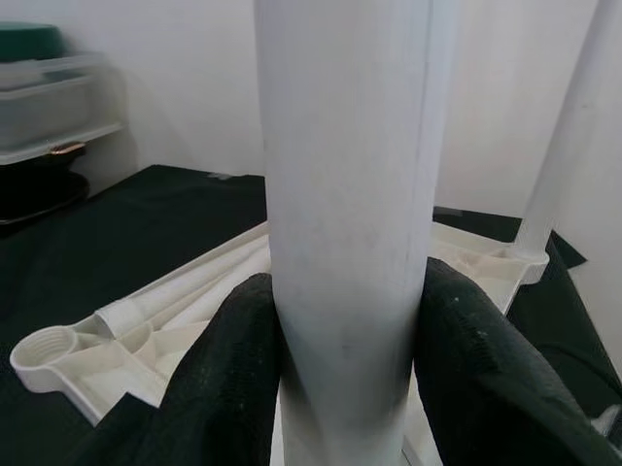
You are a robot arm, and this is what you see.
> Kindly provide the distance between the spot at pixel (x=450, y=285) and the spot at pixel (x=303, y=68).
(a) 8.3 centimeters (b) 4.6 centimeters
b
> Depth of the spot at pixel (x=118, y=116) from the viewer?
(a) 39.2 centimeters (b) 80.9 centimeters (c) 167.1 centimeters (d) 345.0 centimeters
b
> whats closer to the camera the spot at pixel (x=272, y=286) or the spot at pixel (x=148, y=141)
(a) the spot at pixel (x=148, y=141) (b) the spot at pixel (x=272, y=286)
b
> Let me know whether the spot at pixel (x=303, y=68) is farther from the camera than 10 centimeters.
(a) Yes (b) No
b
> Estimate the true distance between the spot at pixel (x=96, y=131) and the spot at pixel (x=272, y=286).
(a) 19.8 centimeters (b) 176.6 centimeters (c) 41.0 centimeters (d) 85.1 centimeters
d
